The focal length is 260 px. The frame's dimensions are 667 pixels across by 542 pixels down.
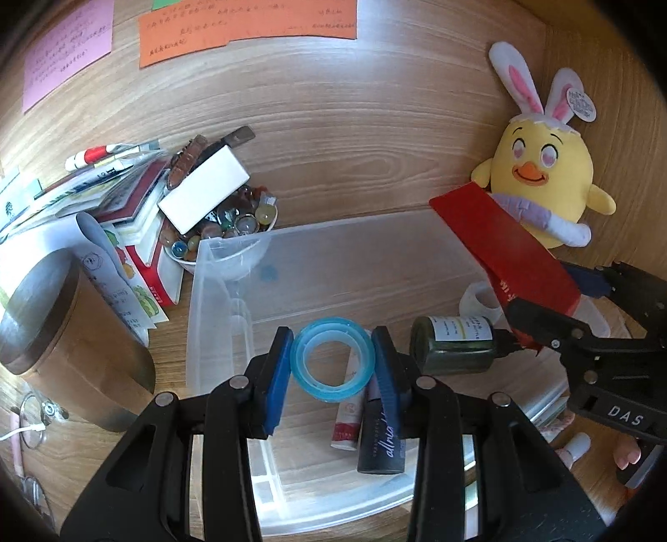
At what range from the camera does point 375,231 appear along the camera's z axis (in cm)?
18.2

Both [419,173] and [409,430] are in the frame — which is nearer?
[409,430]

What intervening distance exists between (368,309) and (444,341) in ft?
0.27

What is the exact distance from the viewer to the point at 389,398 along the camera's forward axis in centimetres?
7.9

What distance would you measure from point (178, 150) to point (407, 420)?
275mm

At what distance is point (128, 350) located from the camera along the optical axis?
5.00 inches

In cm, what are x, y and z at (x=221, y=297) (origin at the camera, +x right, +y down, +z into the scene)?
(-7.8, 1.8, 16.7)

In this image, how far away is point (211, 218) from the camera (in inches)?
7.99

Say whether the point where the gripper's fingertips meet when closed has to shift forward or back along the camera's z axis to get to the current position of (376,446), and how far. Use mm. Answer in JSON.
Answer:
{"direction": "back", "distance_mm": 22}

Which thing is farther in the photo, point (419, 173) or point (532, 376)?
point (419, 173)

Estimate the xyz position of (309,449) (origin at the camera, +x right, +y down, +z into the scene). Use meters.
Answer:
(-0.015, 0.111, 0.131)

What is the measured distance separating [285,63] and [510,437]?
286 mm

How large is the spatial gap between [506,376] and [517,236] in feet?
0.36

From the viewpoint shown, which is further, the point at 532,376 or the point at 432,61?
the point at 432,61

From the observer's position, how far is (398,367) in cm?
8.8

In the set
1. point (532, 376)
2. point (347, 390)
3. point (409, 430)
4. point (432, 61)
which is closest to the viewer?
point (409, 430)

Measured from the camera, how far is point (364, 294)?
0.723 ft

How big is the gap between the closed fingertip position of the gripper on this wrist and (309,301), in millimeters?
84

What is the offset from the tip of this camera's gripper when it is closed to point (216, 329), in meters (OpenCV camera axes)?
(-0.069, 0.000, 0.008)

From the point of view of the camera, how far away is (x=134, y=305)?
159mm

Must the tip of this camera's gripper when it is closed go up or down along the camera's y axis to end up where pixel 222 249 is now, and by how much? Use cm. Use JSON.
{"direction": "up", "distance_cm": 4.9}

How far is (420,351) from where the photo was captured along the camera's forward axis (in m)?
0.15

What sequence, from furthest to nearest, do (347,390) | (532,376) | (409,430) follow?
1. (532,376)
2. (347,390)
3. (409,430)

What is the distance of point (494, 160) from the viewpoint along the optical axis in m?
0.28

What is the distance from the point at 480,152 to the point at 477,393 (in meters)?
0.32

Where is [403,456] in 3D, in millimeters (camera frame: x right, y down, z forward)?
(37, 98, 106)
